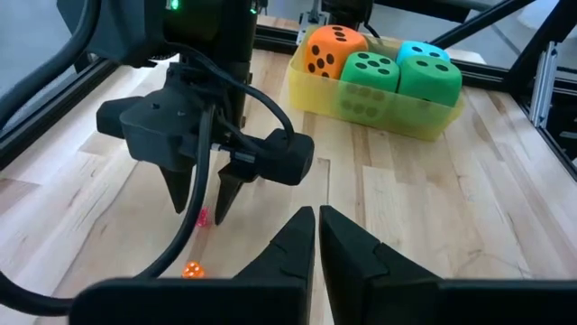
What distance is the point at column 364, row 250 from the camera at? 7.0cm
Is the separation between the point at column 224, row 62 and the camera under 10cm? no
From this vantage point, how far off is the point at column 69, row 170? 32.9cm
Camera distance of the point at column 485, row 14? 49.9cm
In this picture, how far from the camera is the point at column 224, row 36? 21.1cm
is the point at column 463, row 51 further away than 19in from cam yes
